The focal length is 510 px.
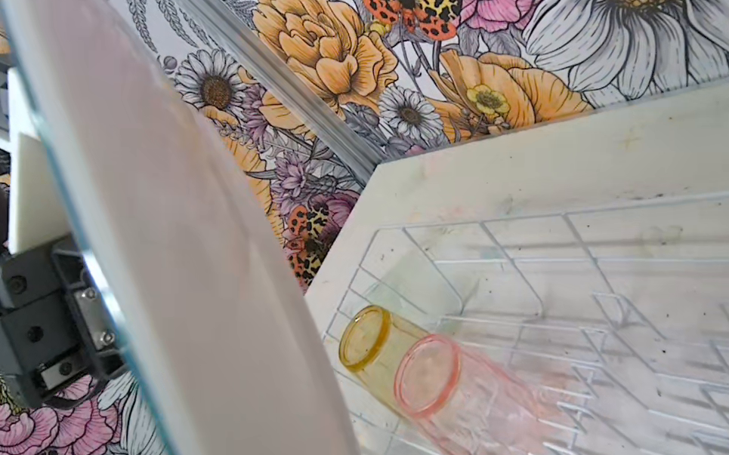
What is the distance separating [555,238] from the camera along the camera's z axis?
0.521 metres

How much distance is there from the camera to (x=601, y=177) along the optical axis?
520 mm

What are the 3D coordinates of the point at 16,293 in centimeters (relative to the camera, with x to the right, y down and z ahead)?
(-14.9, 2.6, 22.7)

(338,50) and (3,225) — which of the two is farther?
(338,50)

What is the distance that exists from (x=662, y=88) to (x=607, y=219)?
0.179m

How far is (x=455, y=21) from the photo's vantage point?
628 mm

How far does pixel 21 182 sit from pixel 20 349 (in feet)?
0.224

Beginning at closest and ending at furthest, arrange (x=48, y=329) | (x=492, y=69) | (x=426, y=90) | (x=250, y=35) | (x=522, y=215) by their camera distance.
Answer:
(x=48, y=329) < (x=522, y=215) < (x=492, y=69) < (x=426, y=90) < (x=250, y=35)

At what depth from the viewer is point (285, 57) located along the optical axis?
2.974 ft

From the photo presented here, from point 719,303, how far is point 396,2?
492 mm

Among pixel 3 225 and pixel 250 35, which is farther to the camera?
pixel 250 35

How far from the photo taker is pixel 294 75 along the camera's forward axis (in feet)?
3.060

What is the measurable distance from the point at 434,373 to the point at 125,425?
2.030 ft

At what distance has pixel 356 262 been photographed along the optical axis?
32.12 inches

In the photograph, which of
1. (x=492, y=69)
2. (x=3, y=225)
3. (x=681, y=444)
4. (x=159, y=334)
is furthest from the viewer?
(x=492, y=69)

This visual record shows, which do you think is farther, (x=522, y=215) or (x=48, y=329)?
(x=522, y=215)

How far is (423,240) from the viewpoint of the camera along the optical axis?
2.322ft

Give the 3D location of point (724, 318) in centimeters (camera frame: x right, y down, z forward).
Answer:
(25.9, 6.1, 35.4)

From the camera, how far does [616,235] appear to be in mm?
465

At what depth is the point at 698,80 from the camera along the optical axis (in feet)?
1.688

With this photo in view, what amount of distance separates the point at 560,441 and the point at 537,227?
0.225 metres

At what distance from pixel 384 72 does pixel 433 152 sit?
0.147 metres

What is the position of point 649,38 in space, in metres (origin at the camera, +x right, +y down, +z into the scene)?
(0.294, -0.183, 0.506)
